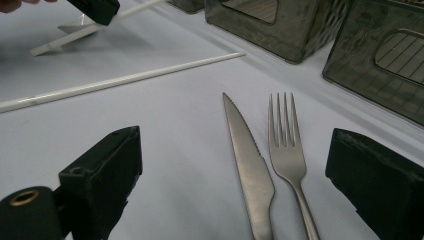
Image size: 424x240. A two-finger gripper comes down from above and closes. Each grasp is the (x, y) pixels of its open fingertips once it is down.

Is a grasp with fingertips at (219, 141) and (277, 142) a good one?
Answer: No

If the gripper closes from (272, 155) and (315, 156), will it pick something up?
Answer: No

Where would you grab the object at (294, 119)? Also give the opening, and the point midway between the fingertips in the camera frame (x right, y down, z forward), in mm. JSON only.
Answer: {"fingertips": [[266, 117], [309, 116]], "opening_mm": 34, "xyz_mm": [61, -2, 174]}

